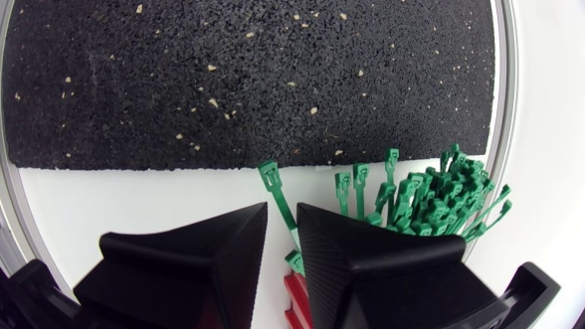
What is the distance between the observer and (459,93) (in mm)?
202

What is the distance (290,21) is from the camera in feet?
0.392

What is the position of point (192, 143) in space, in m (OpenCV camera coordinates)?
(-0.060, -0.012, 0.126)

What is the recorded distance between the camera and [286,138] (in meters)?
0.146

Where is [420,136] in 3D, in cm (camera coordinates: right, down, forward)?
(12.5, -2.5, 19.4)

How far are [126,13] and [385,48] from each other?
18.3 cm

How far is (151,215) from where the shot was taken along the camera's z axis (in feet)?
0.447

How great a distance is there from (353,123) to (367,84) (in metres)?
0.031

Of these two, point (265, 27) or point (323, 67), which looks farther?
point (323, 67)

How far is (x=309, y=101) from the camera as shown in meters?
0.143

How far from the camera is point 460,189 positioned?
0.358ft

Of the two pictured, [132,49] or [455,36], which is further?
[455,36]

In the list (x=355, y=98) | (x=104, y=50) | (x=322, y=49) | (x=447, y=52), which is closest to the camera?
(x=104, y=50)

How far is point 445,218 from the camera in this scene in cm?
11.3

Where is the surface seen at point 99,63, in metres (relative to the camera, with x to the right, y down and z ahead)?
(-0.114, -0.058, 0.087)

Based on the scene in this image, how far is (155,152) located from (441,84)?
0.840 ft

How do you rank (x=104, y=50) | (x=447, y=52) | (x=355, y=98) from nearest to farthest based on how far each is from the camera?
(x=104, y=50)
(x=355, y=98)
(x=447, y=52)

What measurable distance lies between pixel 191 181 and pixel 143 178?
34 millimetres

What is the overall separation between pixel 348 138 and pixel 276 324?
0.839 ft

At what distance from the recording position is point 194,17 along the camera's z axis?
0.100 meters

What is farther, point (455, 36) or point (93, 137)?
point (455, 36)

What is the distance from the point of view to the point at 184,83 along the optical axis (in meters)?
0.113

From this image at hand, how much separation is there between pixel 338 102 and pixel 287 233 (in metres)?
0.112
